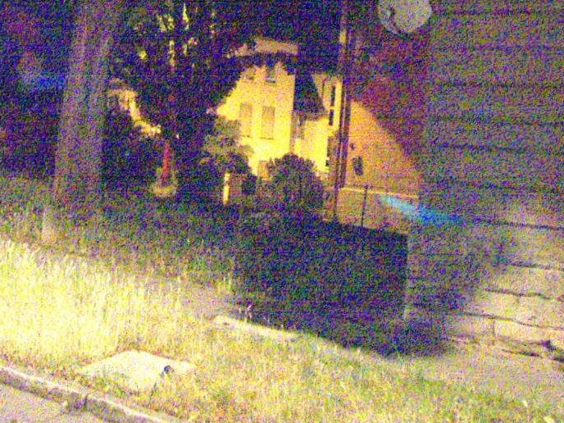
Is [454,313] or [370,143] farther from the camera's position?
[370,143]

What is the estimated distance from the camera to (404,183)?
21048mm

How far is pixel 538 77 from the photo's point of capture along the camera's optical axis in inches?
288

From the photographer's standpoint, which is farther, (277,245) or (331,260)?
(277,245)

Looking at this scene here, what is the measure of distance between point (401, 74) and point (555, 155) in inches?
562

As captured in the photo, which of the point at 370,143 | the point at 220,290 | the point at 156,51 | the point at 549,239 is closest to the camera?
the point at 549,239

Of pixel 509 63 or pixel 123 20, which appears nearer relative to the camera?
pixel 509 63

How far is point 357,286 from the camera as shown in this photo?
944 cm

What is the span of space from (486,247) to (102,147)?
636 centimetres

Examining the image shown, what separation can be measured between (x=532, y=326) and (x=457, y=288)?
0.64m

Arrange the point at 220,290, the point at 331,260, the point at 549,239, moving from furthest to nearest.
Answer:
the point at 331,260 > the point at 220,290 > the point at 549,239

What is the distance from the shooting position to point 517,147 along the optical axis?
24.2ft

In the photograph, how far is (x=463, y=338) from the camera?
7.55m

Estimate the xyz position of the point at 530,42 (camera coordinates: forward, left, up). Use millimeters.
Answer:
(7322, -2078, 1409)

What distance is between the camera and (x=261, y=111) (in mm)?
42140

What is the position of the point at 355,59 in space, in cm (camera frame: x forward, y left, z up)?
(2290, -196, 408)

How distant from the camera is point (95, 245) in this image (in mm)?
9785

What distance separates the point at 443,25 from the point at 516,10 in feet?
1.98

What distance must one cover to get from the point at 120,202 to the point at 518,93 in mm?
9003

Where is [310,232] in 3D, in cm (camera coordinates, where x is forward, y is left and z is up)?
(1464, -44, -33)

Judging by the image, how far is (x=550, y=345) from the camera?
7334 millimetres

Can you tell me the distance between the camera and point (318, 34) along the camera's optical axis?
4854 cm

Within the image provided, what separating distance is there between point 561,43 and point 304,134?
1478 inches
